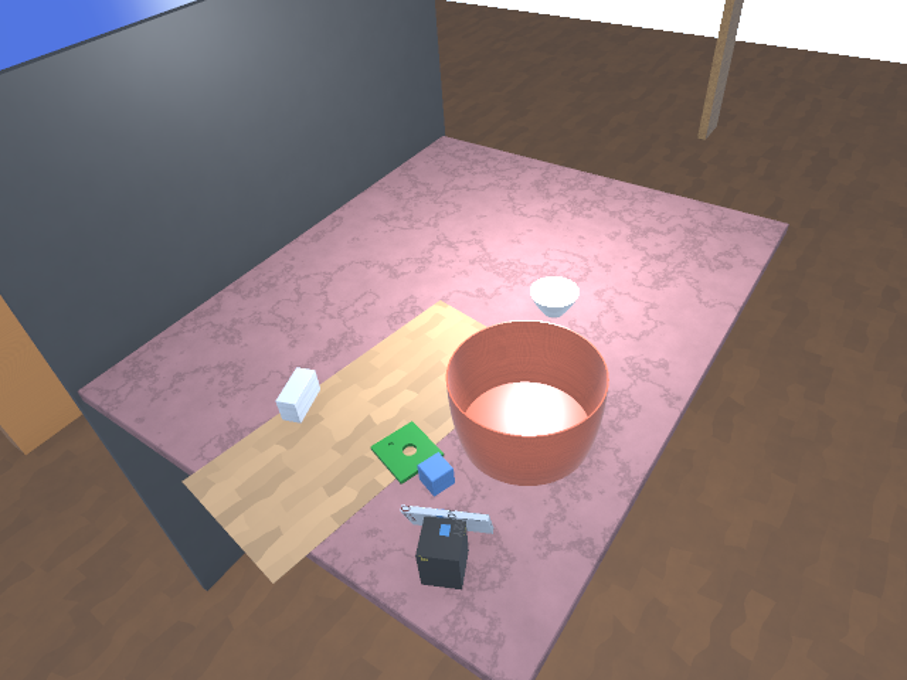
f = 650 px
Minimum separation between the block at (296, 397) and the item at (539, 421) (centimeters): 26.8
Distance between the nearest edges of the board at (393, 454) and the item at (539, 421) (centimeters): 3.2
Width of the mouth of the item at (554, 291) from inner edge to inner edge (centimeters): 8.8
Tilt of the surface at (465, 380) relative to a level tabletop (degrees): 84
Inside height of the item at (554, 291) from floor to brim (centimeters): 5.0
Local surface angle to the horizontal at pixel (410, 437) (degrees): 1
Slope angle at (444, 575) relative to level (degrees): 90
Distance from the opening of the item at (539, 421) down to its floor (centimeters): 13.7
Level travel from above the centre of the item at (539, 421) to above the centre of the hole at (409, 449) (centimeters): 20.0
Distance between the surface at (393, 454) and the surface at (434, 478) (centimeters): 10.9
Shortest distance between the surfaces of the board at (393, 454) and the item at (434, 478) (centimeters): 1.2
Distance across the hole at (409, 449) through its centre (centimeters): 2.5
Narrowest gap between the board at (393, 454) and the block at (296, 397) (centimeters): 14.6
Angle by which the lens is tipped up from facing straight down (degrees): 47
